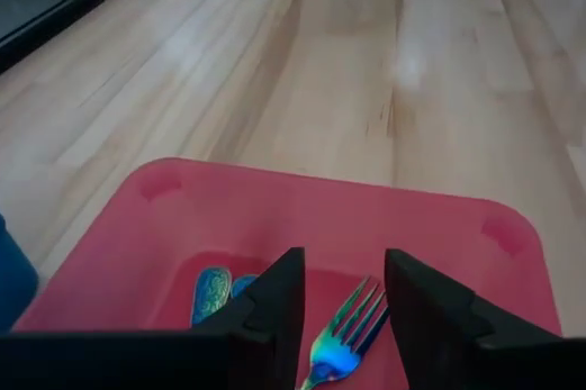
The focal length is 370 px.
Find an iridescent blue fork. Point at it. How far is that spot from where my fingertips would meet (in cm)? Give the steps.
Where the fingertips would meet: pixel (354, 269), depth ≈ 11.0 cm
Iridescent blue fork: pixel (341, 337), depth ≈ 18.6 cm
Forward = object depth − fingertip depth = 18.6 − 11.0 = 7.6 cm
Right of the fingertips ≈ 0.0 cm
Down from the fingertips ≈ 4.9 cm
Total distance = √(forward² + right² + down²) = √(7.6² + 0.0² + 4.9²) = 9.0 cm
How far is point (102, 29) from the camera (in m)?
0.426
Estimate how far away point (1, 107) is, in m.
0.323
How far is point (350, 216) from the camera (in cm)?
18.2
